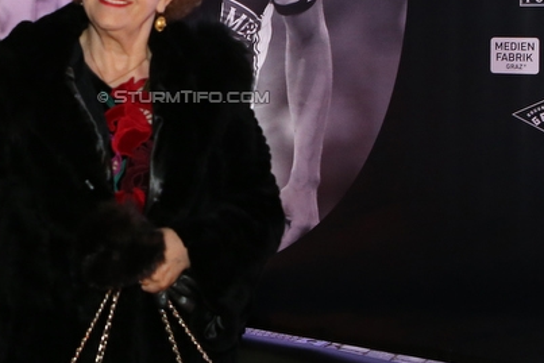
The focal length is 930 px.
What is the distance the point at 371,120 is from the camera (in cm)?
394

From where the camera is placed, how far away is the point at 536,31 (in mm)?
3622

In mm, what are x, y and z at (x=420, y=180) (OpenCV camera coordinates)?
(600, -11, 3880)

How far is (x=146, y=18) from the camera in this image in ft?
6.07

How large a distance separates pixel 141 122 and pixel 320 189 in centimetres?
228

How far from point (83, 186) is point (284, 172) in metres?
2.45

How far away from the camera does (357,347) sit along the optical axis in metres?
4.24

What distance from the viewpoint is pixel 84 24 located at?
1862 millimetres

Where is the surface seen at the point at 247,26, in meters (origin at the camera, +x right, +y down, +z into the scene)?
(-0.11, -0.70, 4.16)

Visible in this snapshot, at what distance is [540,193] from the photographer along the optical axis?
12.1ft

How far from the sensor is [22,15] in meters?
4.79

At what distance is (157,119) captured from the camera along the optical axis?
182cm

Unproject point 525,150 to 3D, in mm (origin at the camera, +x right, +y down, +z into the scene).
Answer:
(971, -126, 3688)

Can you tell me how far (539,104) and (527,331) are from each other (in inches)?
34.5

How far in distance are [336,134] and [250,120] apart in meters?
2.12

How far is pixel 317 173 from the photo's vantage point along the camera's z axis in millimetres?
4085

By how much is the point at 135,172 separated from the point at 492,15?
225cm

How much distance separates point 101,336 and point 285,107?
8.11 ft
